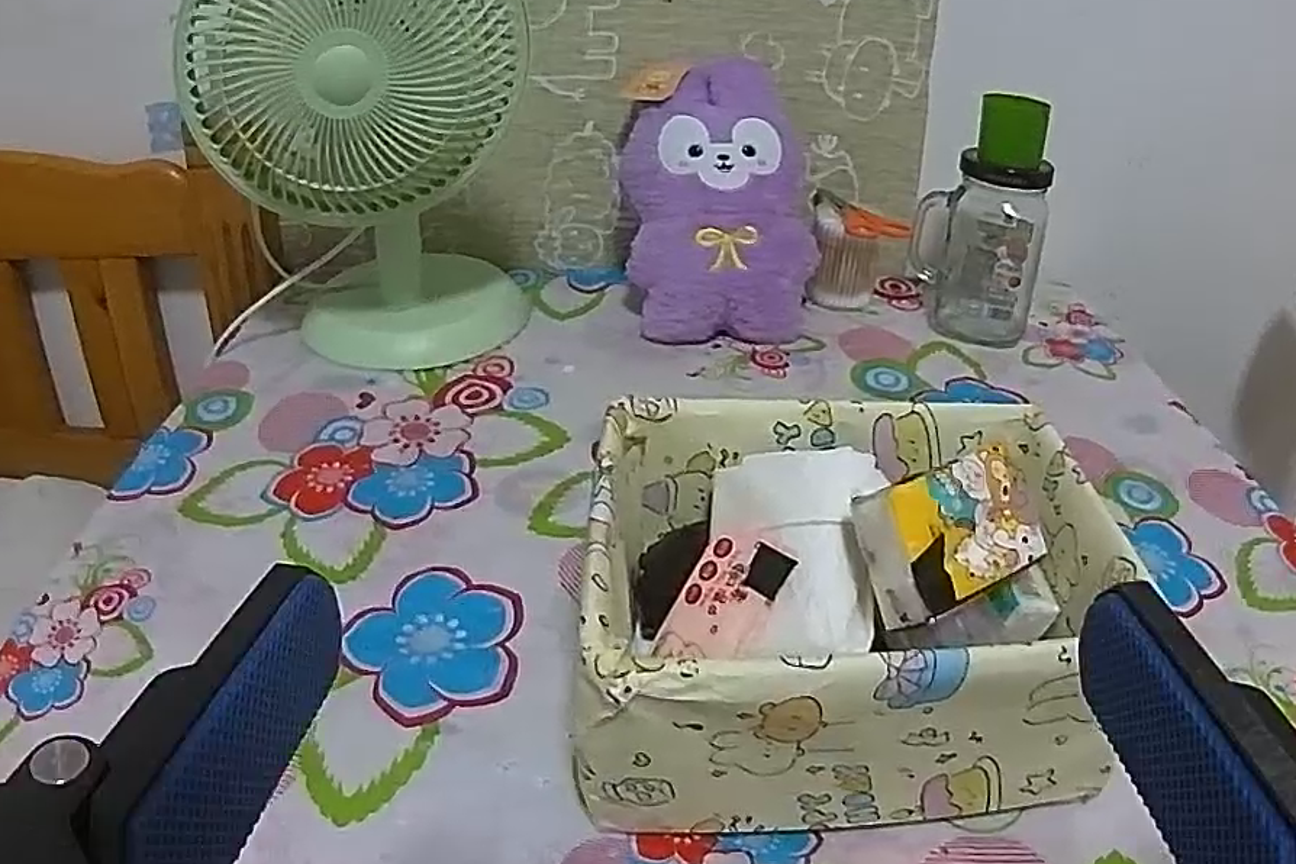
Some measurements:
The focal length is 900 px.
Query: Which way should a virtual pan shift the view, right or left, so that the green lid @ <1015, 132> drifts toward the edge?
A) left B) right
Result: A) left
Query: If this image loads line by line from the bottom up, which of the green desk fan @ <354, 105> or the white onigiri-shaped soft toy @ <829, 563> appears on screen first?
A) the white onigiri-shaped soft toy B) the green desk fan
Result: A) the white onigiri-shaped soft toy
Query: Which of the yellow cartoon packet @ <966, 524> or the green desk fan @ <354, 105> would come nearer the other if slid rightward in the camera's view?
A) the green desk fan B) the yellow cartoon packet
Result: A) the green desk fan
Query: Scanning the photo from top to bottom, do you reach the green lid @ <1015, 132> after the white onigiri-shaped soft toy @ <829, 563>?
A) yes B) no
Result: B) no
Query: Suppose the green desk fan @ <354, 105> was accidentally set down in the white onigiri-shaped soft toy @ <829, 563>'s spot. To return it, should it go right or left in this view?
A) left B) right
Result: A) left
Query: If you rotated this photo by 180 degrees, would the green lid @ <1015, 132> be the lower of the two, compared with the yellow cartoon packet @ <966, 524>?
A) yes B) no
Result: A) yes
